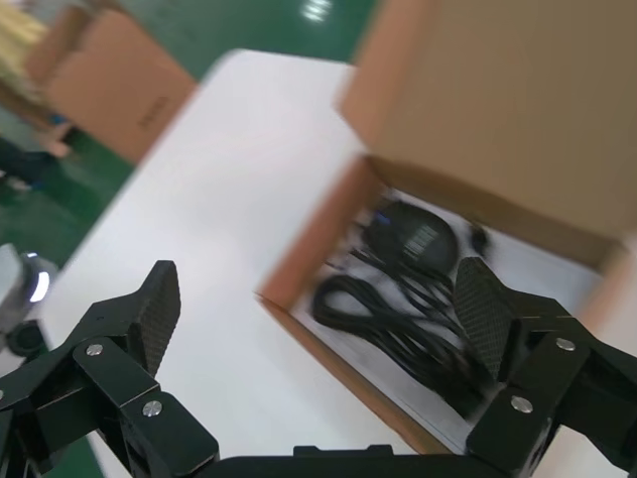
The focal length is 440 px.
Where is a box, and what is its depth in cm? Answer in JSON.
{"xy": [112, 83], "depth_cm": 107.8}
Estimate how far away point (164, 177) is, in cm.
70.5
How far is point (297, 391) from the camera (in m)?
0.418
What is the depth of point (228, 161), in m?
0.623
